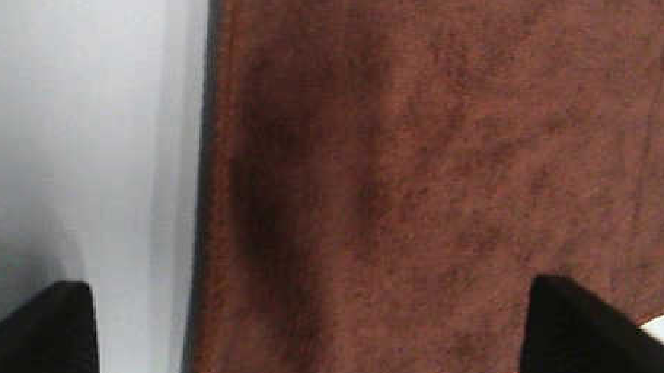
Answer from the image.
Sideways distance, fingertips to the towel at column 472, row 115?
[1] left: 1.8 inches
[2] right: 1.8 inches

[2]

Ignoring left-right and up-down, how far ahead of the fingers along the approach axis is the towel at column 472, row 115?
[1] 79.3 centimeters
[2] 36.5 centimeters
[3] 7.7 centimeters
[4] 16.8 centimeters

[3]

